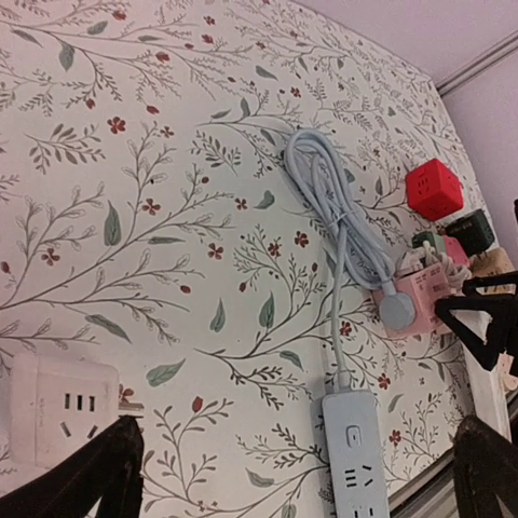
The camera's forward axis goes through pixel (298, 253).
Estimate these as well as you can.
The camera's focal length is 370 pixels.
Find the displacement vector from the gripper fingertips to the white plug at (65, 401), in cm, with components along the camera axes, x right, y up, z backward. (-11.2, -1.9, -5.1)
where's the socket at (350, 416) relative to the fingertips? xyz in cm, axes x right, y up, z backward (4.4, -8.4, -19.6)
